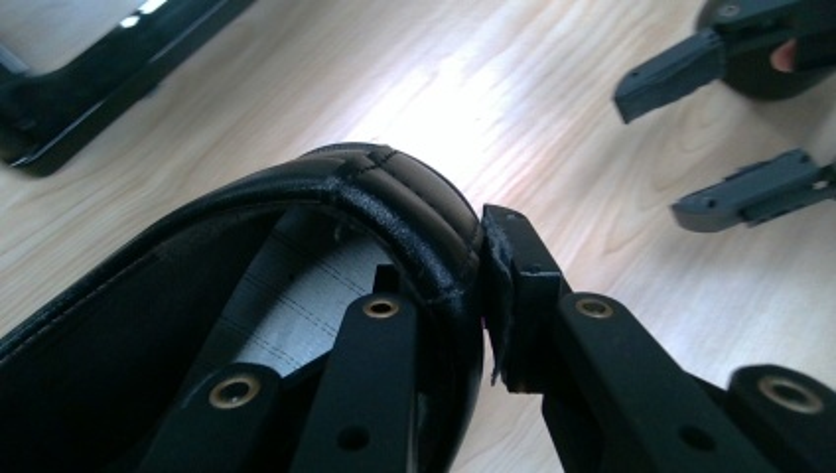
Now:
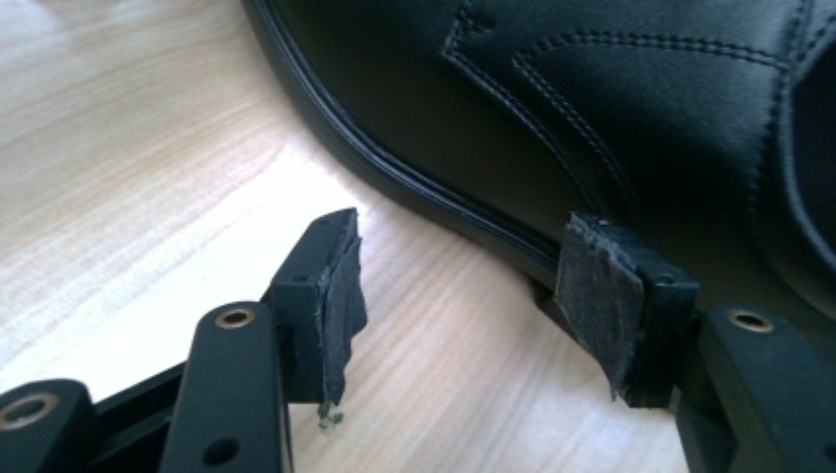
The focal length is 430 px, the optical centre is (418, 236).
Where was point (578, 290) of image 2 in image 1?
on the gripper
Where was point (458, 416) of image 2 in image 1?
out of view
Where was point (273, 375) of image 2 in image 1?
on the gripper
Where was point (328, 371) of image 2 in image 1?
on the gripper
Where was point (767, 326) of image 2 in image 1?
on the gripper
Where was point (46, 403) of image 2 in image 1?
on the gripper
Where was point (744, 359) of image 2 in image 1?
on the gripper
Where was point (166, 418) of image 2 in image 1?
on the gripper
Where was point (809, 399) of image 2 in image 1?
on the gripper
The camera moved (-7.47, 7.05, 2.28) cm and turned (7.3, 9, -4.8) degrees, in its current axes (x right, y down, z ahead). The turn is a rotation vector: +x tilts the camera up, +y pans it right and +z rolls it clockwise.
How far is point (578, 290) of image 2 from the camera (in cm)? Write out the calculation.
Match in image 1: it moves with the camera, so can't triangulate
Depth by eye ≈ 9.6 cm
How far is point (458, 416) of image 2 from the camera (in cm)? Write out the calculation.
Match in image 1: out of view, so can't triangulate
Depth by eye ≈ 13.5 cm
